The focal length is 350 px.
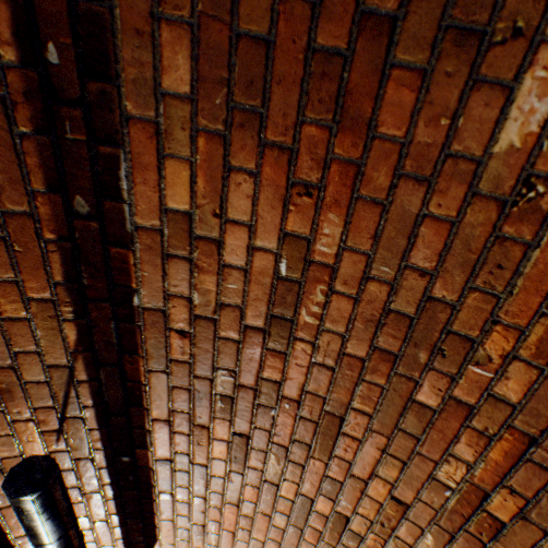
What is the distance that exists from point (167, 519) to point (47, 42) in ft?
7.63

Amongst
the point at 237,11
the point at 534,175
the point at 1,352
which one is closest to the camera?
the point at 534,175

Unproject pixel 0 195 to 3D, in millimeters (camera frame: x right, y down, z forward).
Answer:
(-782, -221, 1080)

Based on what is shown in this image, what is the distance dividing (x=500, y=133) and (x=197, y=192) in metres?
0.80

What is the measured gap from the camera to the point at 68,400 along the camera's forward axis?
152 centimetres

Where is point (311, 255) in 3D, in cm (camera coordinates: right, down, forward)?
(12, -5, 109)

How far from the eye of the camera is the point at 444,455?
3.90 feet

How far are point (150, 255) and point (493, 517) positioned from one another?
4.95 ft

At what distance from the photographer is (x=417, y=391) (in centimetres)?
115

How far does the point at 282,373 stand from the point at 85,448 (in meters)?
1.08

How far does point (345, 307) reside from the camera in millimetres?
1127

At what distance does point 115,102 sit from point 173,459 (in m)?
1.59

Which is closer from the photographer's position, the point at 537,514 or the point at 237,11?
the point at 237,11

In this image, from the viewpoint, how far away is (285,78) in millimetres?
883

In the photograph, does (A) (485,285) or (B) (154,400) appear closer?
(A) (485,285)

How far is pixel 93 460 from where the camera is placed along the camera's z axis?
1.75m

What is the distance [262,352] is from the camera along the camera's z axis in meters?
1.32

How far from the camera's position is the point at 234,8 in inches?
33.1

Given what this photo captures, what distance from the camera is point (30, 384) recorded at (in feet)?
4.76

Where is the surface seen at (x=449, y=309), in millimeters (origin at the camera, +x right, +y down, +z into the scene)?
(517, 105, 987)

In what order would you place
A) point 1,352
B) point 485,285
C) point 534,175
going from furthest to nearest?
point 1,352 → point 485,285 → point 534,175

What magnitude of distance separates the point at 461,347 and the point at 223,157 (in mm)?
894

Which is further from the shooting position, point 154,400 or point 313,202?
point 154,400
